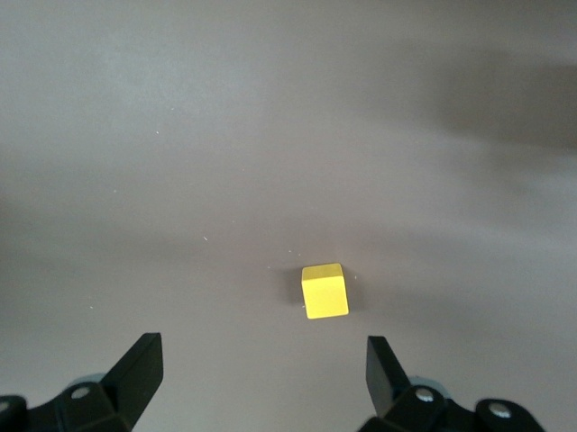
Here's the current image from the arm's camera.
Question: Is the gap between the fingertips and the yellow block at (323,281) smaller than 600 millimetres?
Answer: Yes.

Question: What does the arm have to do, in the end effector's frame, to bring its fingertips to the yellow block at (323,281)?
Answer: Right: 50 millimetres; down: 41 millimetres; forward: 235 millimetres.

